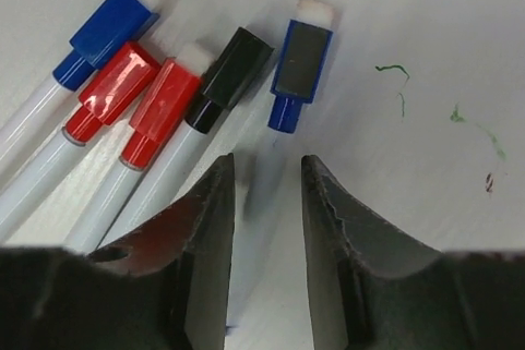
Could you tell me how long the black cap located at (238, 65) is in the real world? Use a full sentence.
At full length, the black cap located at (238, 65) measures close to 33 millimetres.

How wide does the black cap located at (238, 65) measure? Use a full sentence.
From the image, the width of the black cap located at (238, 65) is estimated at 12 millimetres.

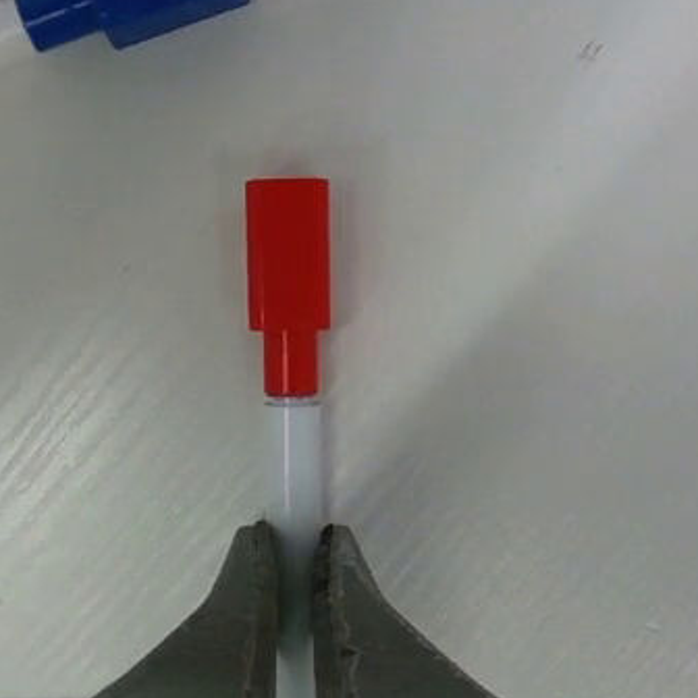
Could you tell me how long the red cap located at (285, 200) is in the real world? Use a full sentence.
At full length, the red cap located at (285, 200) measures close to 33 millimetres.

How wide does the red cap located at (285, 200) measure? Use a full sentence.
From the image, the width of the red cap located at (285, 200) is estimated at 12 millimetres.

